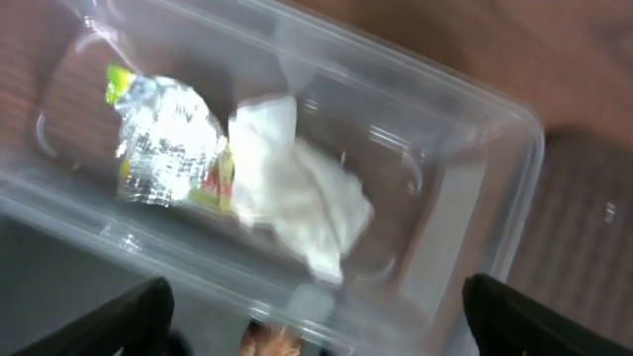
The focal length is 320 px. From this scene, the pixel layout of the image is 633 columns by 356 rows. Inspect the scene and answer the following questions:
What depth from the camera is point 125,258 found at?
230 mm

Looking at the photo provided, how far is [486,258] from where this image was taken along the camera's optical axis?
8.77 inches

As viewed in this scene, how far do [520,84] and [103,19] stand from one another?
329mm

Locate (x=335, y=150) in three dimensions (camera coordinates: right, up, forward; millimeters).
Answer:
(13, 21, 243)

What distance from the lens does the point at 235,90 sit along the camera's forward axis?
0.242 metres

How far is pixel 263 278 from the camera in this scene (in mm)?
231

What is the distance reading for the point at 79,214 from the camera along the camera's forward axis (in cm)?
23.2

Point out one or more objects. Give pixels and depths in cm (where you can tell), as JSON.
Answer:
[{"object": "clear tub", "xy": [475, 188]}, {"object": "crumpled white tissue", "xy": [296, 188], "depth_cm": 21.5}]

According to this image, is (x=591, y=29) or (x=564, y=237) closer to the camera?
(x=564, y=237)

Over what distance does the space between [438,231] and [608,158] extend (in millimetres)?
165

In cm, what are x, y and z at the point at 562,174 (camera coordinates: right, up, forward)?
(19.1, 0.3, 24.9)

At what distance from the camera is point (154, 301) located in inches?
3.38

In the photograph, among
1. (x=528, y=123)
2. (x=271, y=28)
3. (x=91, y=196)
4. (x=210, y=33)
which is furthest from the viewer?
(x=91, y=196)

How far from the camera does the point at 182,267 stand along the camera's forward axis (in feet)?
0.751

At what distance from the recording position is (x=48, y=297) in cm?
22.5

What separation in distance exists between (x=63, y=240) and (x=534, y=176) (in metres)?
0.300

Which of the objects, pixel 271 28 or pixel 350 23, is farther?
pixel 350 23

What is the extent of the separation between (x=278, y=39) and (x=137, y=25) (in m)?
0.130
